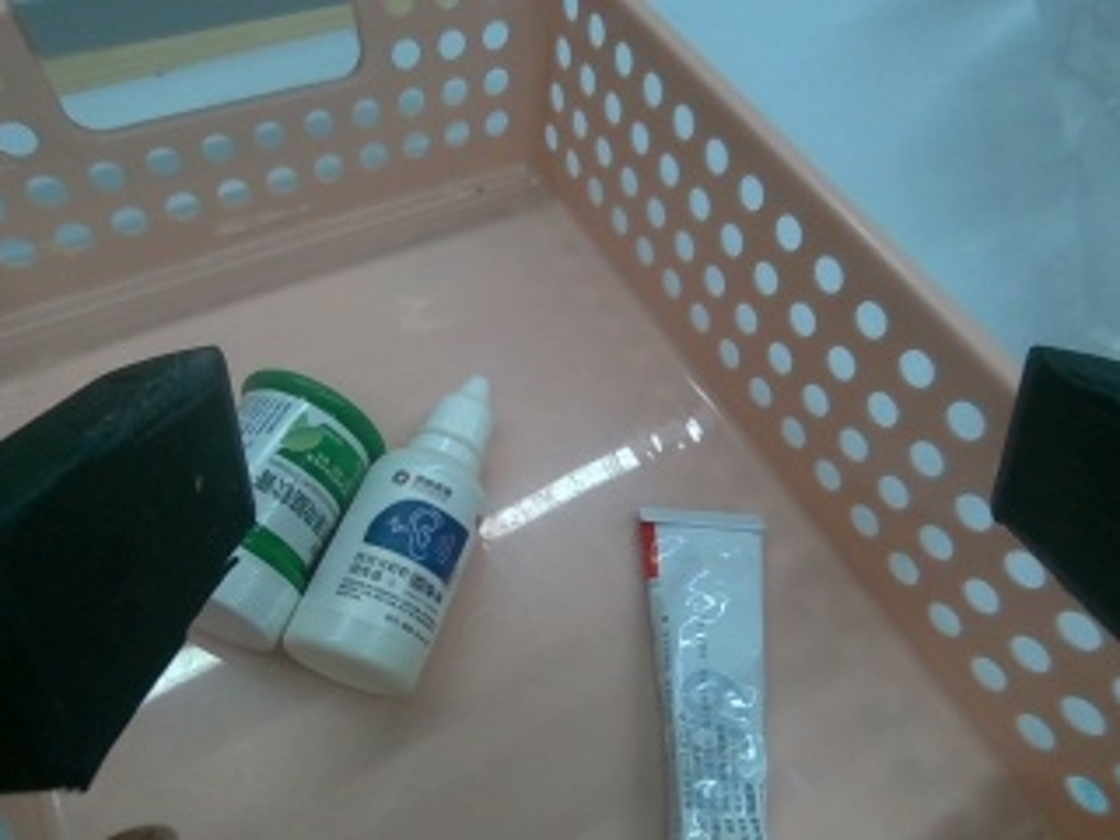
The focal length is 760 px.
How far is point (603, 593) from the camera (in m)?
0.200
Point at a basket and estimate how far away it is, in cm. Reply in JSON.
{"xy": [820, 316], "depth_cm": 18.4}
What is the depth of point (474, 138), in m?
0.262
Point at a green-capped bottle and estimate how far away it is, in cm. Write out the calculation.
Position in the image: (288, 502)
Edges: (268, 649), (319, 384)
Span in pixels = √((319 - 268)² + (649 - 384)²) = 270 px
True span ≈ 6.0 cm
Depth = focal length · true span / span in pixels = 760 · 6.0 / 270 = 16.9 cm
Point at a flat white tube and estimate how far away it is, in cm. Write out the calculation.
Position in the image: (701, 673)
Edges: (659, 673), (764, 673)
Span in pixels = 764 - 659 = 105 px
True span ≈ 2.6 cm
Depth = focal length · true span / span in pixels = 760 · 2.6 / 105 = 18.8 cm
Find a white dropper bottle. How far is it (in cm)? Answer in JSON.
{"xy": [404, 540], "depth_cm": 16.9}
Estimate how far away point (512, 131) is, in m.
0.267
